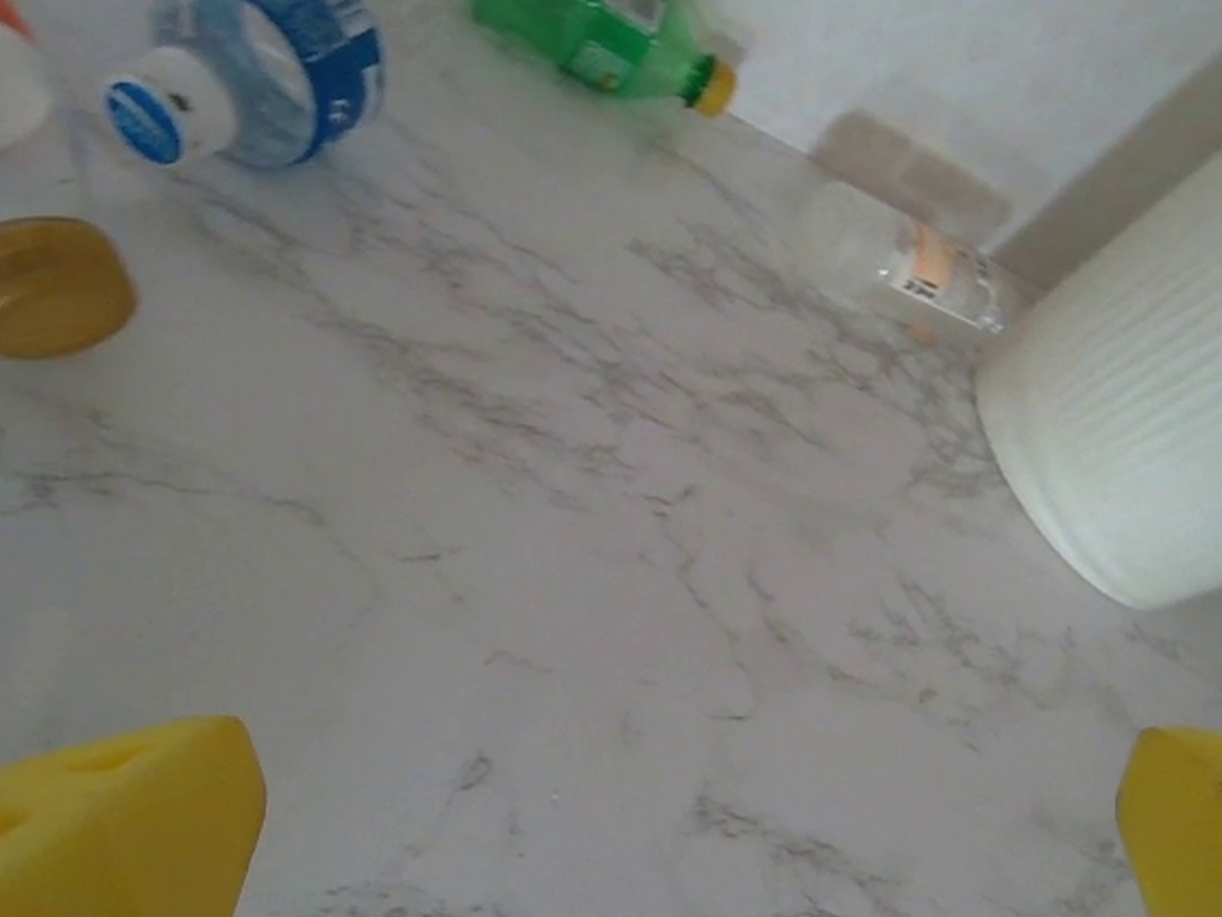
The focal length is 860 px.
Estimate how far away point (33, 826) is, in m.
0.069
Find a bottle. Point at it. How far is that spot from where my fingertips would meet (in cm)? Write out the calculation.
Where the fingertips would meet: at (689, 767), depth ≈ 9.5 cm
Bottle: at (260, 70), depth ≈ 27.3 cm
Ahead = object depth - fingertip depth = 27.3 - 9.5 = 17.8 cm
Right of the fingertips ≈ -13.7 cm
Down from the fingertips ≈ -16.9 cm
Distance = √(ahead² + right² + down²) = √(17.8² + (-13.7)² + (-16.9)²) = 28.1 cm
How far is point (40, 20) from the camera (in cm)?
29.1
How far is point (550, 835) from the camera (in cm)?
26.0
